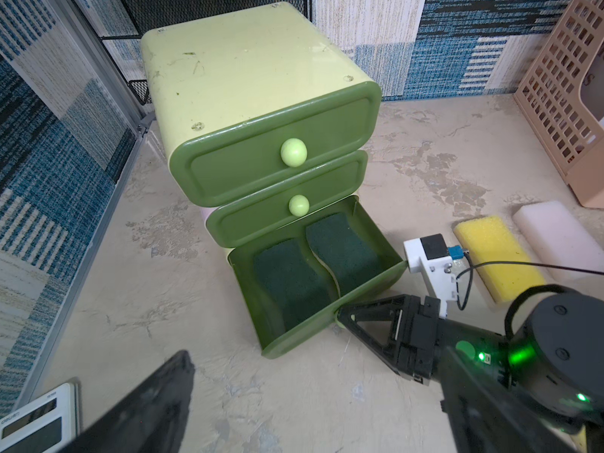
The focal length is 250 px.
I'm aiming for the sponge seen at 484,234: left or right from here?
Easy: right.
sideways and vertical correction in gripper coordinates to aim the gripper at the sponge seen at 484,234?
To center the sponge seen at 484,234 on the tool axis, the gripper moves 24.6 cm right and 10.1 cm down.
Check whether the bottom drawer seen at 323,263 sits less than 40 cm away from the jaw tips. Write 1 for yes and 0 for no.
1
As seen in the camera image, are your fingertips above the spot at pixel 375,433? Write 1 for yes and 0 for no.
1.
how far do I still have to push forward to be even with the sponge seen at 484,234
Approx. 26.7 cm.
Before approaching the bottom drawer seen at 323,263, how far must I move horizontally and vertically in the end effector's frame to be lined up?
It's 0.3 cm right and 12.3 cm down in the gripper's frame.
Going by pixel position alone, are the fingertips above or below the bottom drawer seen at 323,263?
The fingertips appear below the bottom drawer seen at 323,263 in the 2D image.
